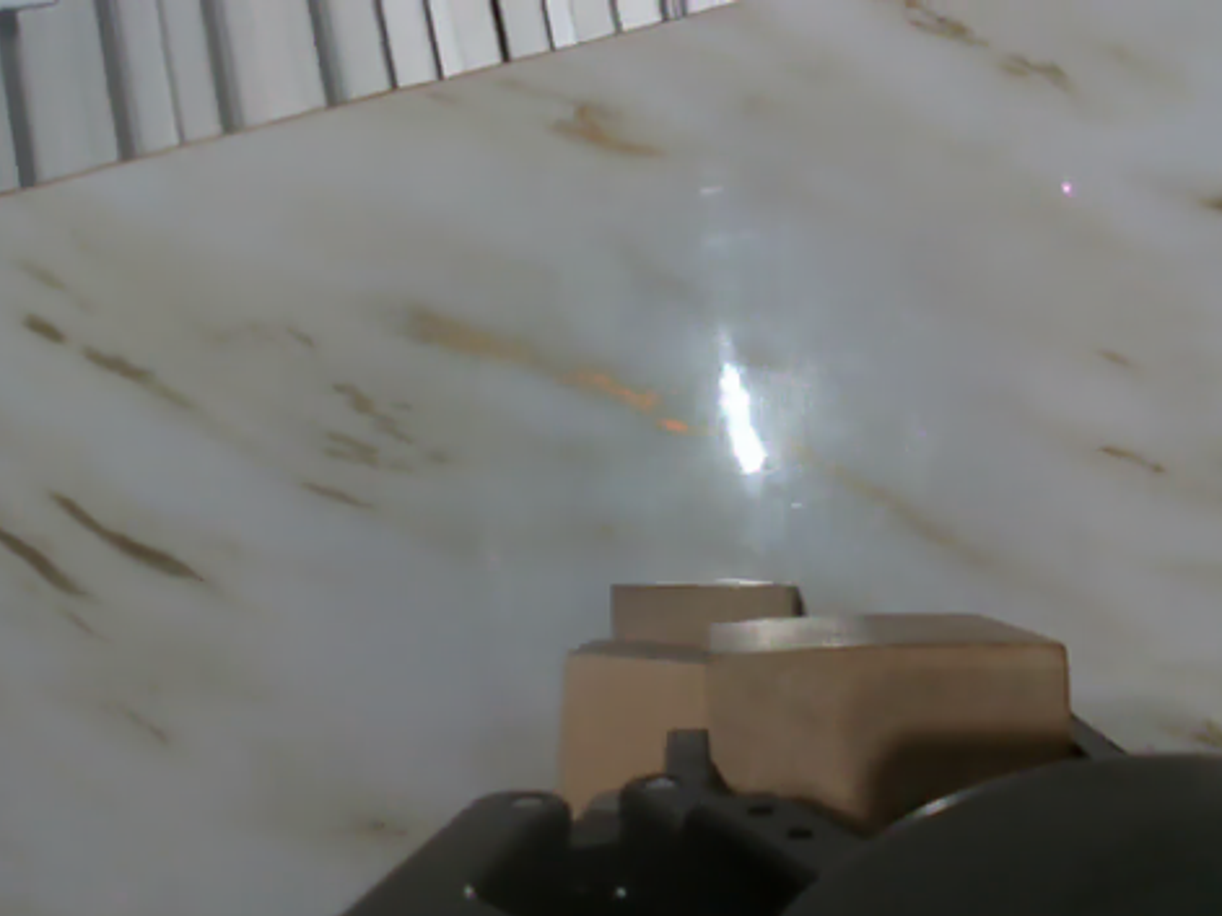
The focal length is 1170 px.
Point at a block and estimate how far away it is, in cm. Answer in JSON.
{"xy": [665, 613], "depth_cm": 37.4}
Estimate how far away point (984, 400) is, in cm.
42.6
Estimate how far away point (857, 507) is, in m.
0.429
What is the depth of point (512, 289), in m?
0.451
